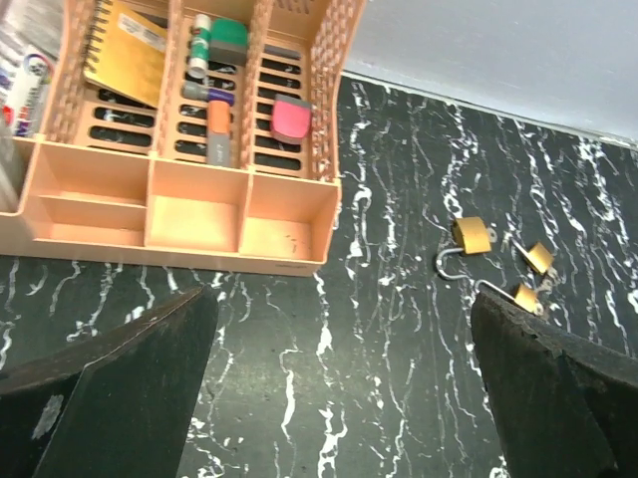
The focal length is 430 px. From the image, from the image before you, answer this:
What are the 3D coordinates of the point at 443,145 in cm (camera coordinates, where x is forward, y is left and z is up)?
(59.1, -17.4, 13.0)

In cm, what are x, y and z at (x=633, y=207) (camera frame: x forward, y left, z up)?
(67.5, -52.2, 5.2)

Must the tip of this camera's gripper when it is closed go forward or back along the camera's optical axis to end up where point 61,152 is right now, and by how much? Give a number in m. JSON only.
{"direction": "forward", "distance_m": 0.196}

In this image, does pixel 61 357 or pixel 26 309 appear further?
pixel 26 309

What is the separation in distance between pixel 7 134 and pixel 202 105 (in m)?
0.212

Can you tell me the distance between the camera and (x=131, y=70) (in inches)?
17.66

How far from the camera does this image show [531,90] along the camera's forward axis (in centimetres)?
64.3

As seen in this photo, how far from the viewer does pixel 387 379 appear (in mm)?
439

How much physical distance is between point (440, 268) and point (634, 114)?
0.499 m

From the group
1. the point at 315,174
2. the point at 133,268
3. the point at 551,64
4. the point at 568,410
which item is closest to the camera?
the point at 568,410

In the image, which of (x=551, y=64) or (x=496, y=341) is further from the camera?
(x=551, y=64)

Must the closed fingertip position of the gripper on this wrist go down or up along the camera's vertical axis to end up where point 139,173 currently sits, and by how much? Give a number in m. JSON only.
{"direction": "up", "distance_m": 0.074}

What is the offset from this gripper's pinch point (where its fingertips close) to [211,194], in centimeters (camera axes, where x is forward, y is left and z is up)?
(26.5, 10.7, 6.1)

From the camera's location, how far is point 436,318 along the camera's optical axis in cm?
48.5

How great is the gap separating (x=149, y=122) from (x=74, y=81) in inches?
2.99

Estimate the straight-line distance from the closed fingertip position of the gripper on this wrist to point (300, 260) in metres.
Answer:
0.268

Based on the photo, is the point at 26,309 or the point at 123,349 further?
the point at 26,309

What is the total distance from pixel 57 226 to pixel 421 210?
1.263 feet

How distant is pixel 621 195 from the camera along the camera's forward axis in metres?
0.677

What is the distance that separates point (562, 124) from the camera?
2.282ft

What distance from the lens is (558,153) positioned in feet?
2.180

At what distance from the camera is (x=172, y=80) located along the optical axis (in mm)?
477

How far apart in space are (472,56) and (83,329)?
57.1 centimetres

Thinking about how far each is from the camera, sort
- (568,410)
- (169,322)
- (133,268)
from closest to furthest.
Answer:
(568,410) → (169,322) → (133,268)

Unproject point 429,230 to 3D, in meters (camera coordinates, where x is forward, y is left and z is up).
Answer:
(0.529, -0.138, 0.010)

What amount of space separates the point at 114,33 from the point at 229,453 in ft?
1.384

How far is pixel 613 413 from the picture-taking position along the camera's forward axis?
0.065m
